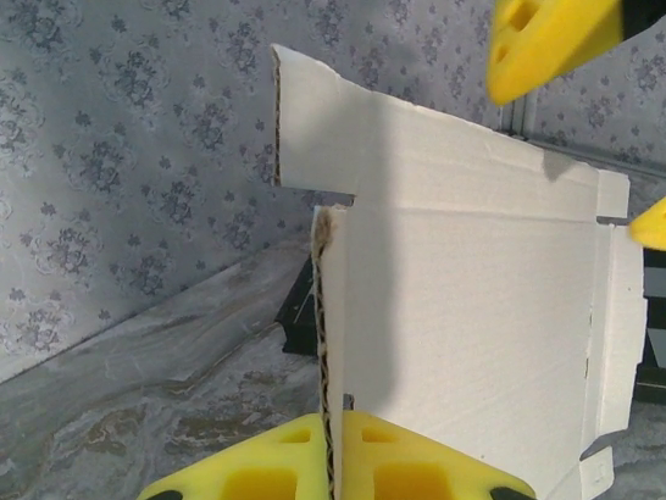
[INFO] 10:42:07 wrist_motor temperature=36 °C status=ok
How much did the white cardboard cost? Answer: Can't tell from a photo.
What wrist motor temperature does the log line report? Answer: The log line reports a wrist motor temperature of 36 °C.
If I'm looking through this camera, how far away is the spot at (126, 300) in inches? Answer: 20.2 inches
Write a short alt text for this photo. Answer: Yellow gripper fingers hold the edge of an unfolded white cardboard box in front of floral wallpaper.
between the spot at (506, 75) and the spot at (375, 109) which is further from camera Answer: the spot at (506, 75)
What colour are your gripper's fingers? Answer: The gripper's fingers are yellow.
